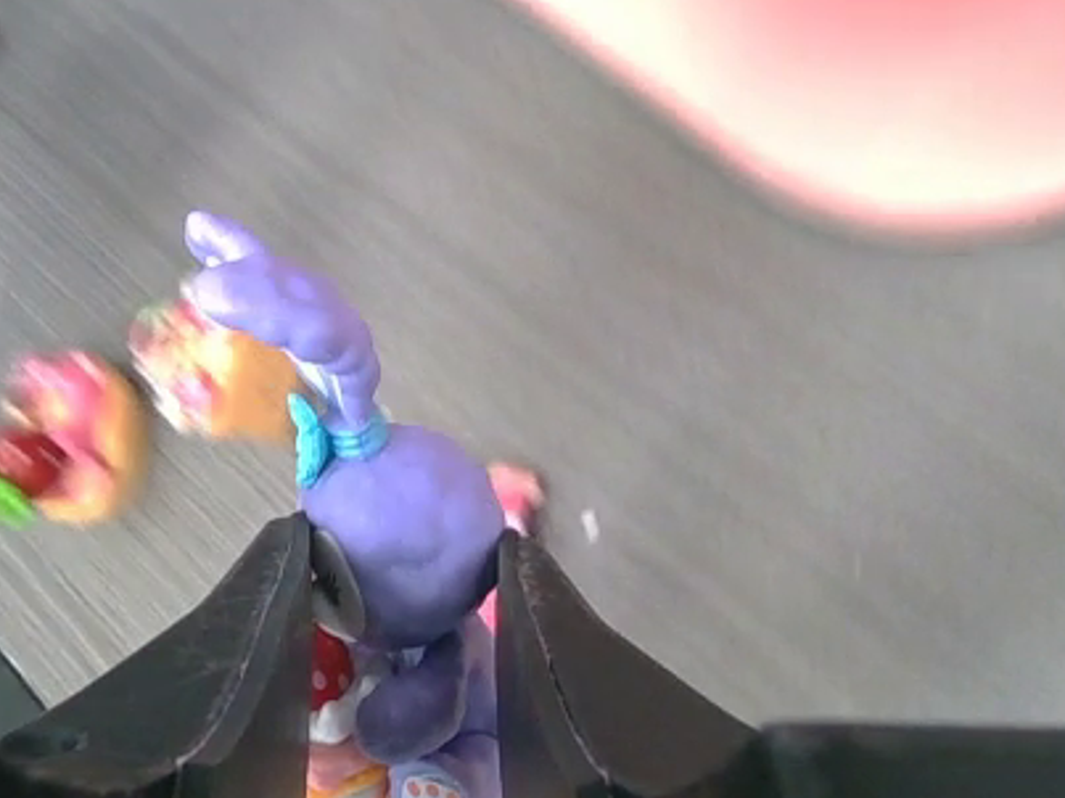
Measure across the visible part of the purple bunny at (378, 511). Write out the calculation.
Real size ≈ 2.6 cm
Opposite edges: (315, 535), (488, 470)
Size in the image = √((488 − 315)² + (535 − 470)²) = 185 px
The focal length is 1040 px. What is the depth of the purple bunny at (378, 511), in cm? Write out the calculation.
Distance = focal length × real size ÷ size in the image = 1040 × 2.6 ÷ 185 = 14.6 cm
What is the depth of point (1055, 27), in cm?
28.7
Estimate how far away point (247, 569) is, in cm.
12.0
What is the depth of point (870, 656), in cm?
30.3
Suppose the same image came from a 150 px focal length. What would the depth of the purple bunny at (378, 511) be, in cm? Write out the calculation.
Distance = focal length × real size ÷ size in the image = 150 × 2.6 ÷ 185 = 2.1 cm
